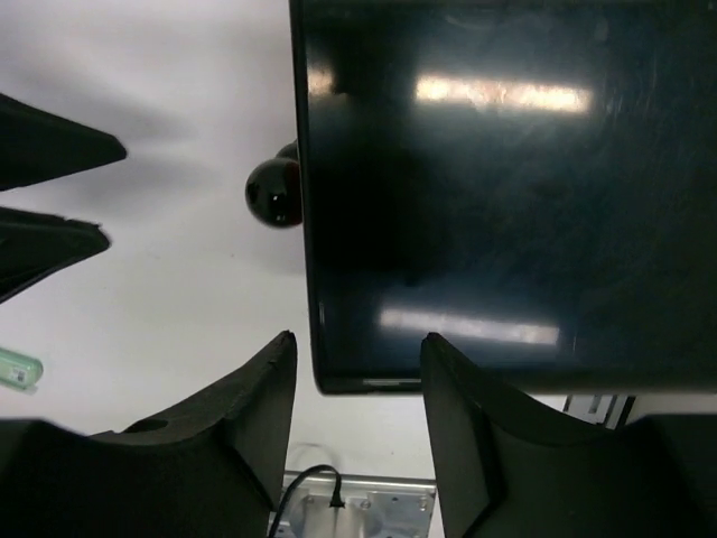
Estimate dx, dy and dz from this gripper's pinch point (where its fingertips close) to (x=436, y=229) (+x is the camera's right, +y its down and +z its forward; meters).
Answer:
(0.029, -0.038, 0.015)

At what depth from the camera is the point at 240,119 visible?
320mm

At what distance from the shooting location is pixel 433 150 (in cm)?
15.2

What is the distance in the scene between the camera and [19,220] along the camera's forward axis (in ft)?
0.577

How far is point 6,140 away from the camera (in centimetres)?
20.8

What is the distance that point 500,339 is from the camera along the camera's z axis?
183 millimetres

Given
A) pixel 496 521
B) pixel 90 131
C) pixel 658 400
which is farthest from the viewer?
pixel 658 400

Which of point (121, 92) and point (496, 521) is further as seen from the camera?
point (121, 92)

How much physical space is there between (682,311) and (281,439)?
0.165 m

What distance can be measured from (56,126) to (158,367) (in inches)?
10.08

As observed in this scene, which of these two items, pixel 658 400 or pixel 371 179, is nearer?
pixel 371 179

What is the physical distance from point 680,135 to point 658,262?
4.8 cm

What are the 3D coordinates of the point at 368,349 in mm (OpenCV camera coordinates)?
(1, 31, 184)

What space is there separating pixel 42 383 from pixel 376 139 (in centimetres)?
43.9

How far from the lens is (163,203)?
0.345m

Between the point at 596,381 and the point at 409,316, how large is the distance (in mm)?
91

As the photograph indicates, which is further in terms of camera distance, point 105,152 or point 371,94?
point 105,152

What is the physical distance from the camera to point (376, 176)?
0.156 metres

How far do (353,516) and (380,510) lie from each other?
0.028 m

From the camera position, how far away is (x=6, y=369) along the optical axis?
0.399 meters

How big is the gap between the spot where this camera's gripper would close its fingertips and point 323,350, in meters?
0.040

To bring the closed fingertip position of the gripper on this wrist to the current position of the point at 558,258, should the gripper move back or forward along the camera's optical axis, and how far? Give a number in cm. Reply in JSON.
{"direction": "forward", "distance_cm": 1.9}

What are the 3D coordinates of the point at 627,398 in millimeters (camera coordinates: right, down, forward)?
(256, 122, 429)

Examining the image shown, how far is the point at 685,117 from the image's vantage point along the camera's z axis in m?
0.148

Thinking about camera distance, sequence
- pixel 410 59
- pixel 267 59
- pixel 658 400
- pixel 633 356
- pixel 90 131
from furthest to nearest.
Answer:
pixel 658 400
pixel 267 59
pixel 90 131
pixel 633 356
pixel 410 59

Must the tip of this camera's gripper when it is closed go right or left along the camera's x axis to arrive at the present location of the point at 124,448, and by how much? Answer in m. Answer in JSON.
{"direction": "left", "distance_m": 0.021}

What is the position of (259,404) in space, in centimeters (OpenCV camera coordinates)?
(-2.2, 2.7, 9.0)
